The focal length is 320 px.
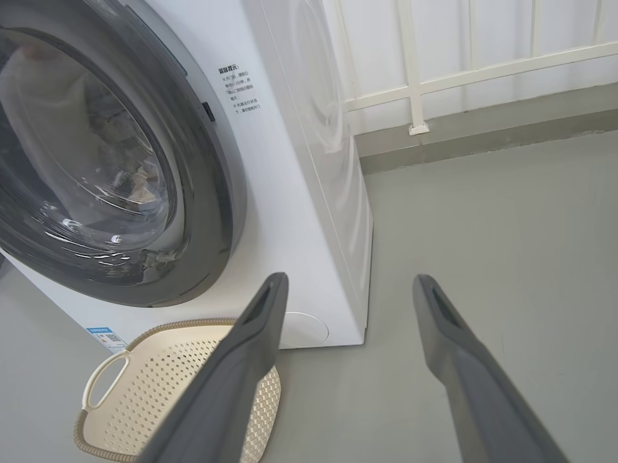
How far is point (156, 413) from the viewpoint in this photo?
0.59 m

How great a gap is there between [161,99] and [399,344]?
491 millimetres

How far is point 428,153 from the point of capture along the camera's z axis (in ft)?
3.35

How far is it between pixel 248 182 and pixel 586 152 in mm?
956

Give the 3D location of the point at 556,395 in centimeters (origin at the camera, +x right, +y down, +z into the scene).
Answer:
(33.3, 22.3, 38.2)

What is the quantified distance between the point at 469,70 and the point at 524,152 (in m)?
0.33

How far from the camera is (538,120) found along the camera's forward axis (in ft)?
2.92

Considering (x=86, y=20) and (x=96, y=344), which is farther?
(x=96, y=344)

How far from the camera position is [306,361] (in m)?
0.57

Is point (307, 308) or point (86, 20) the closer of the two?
point (86, 20)

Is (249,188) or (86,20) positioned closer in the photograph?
(86,20)

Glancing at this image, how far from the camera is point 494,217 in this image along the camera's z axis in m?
0.71

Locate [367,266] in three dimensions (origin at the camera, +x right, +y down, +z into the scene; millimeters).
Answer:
(128, 77, 669)

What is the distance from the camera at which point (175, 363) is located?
24.41 inches

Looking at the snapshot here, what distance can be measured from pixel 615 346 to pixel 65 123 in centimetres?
82.8

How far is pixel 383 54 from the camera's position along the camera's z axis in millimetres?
1004

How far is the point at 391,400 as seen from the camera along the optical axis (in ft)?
1.52

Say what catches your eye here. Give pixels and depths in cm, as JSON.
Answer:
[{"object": "washing machine", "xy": [309, 161], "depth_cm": 39.7}, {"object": "basket", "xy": [154, 386], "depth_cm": 60.1}, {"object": "white railing", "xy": [509, 63], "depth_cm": 93.6}]
